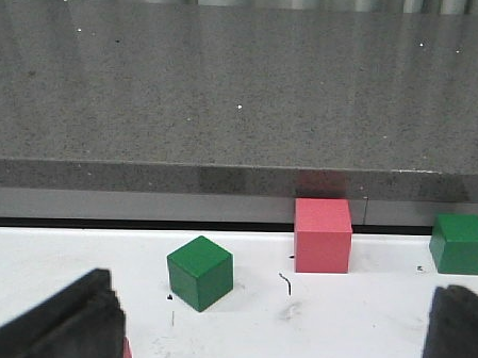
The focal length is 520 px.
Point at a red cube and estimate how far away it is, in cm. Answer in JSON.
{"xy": [322, 220], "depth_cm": 56.3}
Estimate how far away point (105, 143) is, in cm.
61.7
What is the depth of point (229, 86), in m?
0.762
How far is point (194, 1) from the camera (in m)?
1.142
